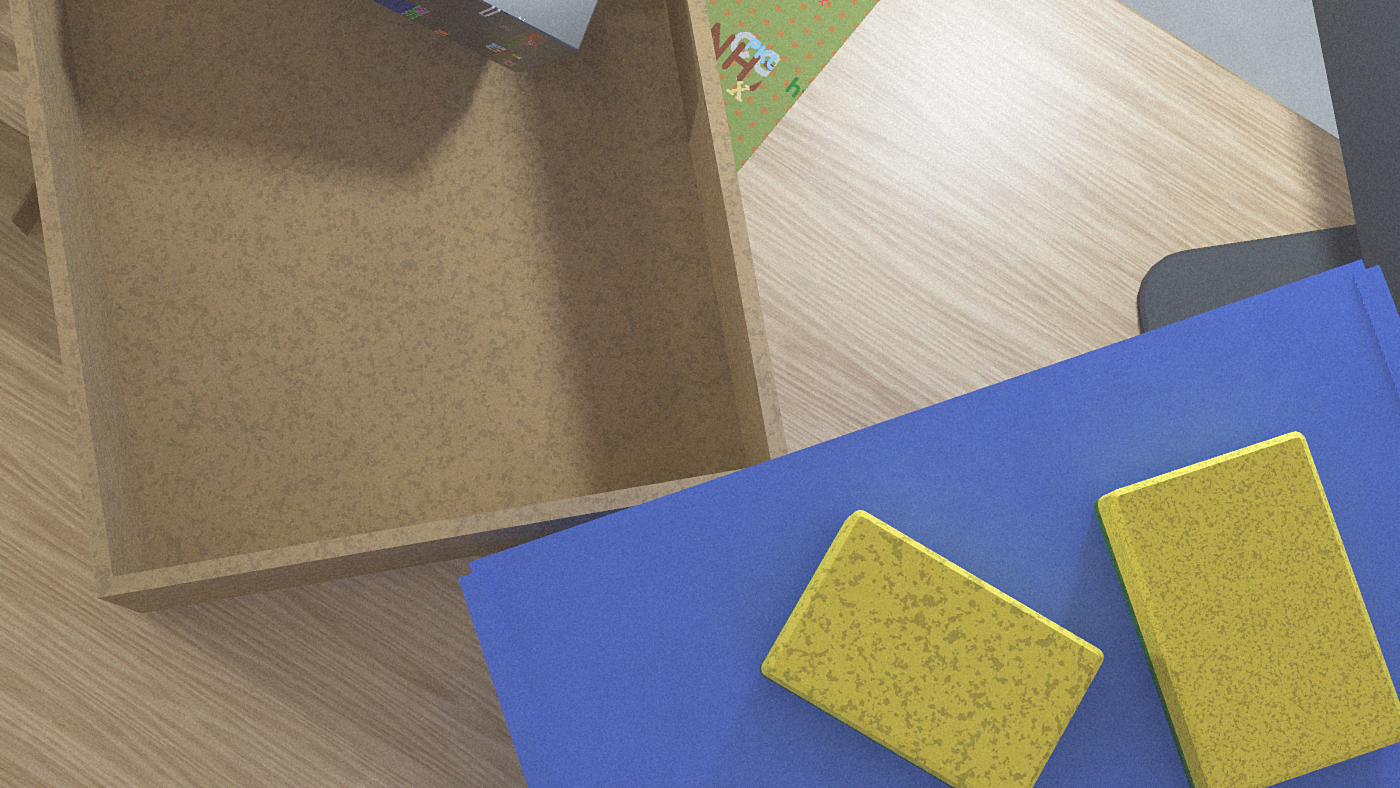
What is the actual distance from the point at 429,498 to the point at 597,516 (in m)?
0.124

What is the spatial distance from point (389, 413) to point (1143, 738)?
529 mm

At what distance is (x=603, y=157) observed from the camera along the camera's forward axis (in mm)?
1269

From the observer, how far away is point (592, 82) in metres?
1.274

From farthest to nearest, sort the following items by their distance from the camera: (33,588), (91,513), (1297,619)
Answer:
(33,588), (91,513), (1297,619)

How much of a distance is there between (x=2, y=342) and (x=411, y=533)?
0.837 ft

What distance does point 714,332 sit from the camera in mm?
1260

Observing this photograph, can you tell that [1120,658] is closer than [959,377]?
Yes

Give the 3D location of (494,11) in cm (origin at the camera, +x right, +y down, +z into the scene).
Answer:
(-9.0, -16.8, 115.5)

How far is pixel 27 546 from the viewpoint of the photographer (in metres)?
1.233

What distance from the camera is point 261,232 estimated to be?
125.5 centimetres

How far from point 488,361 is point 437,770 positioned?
0.194 meters

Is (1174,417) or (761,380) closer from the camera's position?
(1174,417)

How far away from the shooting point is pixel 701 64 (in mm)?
1157

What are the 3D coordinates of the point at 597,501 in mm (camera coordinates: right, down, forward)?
(-44, 46, 1129)

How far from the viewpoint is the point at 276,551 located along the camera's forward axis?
111.8 cm

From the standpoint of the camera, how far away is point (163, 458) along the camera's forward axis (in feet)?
4.061

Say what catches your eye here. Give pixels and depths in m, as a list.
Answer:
- sponge [930,660]: 0.781 m
